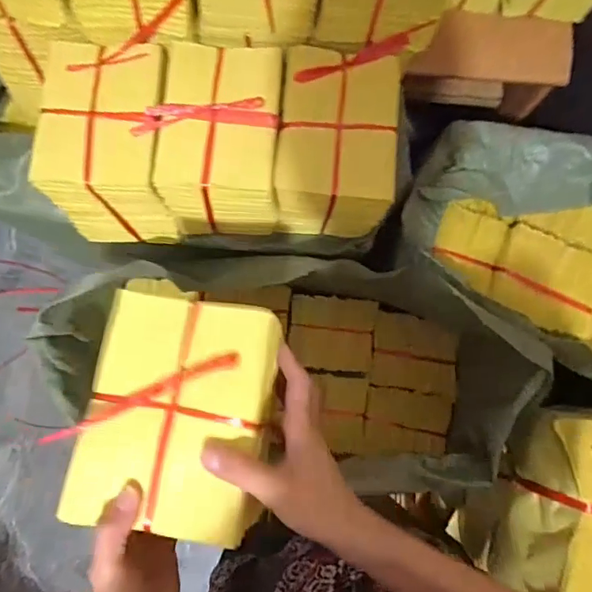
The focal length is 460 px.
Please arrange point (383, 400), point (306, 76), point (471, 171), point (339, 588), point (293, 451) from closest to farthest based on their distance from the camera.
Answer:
point (293, 451) → point (339, 588) → point (306, 76) → point (471, 171) → point (383, 400)

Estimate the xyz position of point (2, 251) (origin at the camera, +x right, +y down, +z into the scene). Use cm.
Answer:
(-83.3, -12.7, 131.9)

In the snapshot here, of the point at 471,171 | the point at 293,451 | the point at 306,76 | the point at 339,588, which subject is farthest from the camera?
the point at 471,171

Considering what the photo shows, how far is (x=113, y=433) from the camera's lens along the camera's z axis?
1.050 feet

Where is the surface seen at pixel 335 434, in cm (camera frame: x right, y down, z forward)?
(6.2, 21.4, 71.8)

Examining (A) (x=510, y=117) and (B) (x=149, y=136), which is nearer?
(B) (x=149, y=136)

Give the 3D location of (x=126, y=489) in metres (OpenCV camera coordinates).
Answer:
(-0.112, 0.128, 0.307)

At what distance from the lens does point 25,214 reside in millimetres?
628

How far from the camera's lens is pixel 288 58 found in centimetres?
49.7

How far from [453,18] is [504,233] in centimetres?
36.2

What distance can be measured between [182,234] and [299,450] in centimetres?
35.0

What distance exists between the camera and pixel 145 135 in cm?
46.7

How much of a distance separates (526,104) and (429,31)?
36.7cm

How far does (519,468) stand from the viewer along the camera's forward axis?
0.614 metres

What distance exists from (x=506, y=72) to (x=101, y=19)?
1.875ft

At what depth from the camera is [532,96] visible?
0.739 meters

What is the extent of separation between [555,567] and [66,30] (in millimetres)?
775

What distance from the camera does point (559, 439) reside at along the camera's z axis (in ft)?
1.711

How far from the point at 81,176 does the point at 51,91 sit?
0.106 metres

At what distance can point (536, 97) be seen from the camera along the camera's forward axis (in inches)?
28.86

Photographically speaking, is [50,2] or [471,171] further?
[471,171]

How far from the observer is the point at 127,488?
30.8 cm

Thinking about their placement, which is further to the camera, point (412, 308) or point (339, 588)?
point (412, 308)
